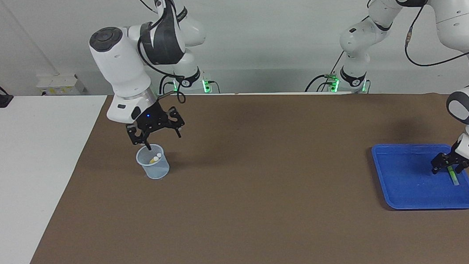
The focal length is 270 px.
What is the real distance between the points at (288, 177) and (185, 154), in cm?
40.8
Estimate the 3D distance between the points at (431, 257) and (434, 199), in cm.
20.8
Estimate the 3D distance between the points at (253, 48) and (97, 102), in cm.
97.4
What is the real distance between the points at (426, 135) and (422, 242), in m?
0.463
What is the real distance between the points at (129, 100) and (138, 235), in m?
0.459
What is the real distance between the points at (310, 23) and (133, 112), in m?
1.341
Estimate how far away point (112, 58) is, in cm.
56.1
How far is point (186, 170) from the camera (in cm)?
100.6
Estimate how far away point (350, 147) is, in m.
1.077
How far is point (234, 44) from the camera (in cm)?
174.4
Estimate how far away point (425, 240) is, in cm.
86.6
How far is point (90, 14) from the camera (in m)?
1.534
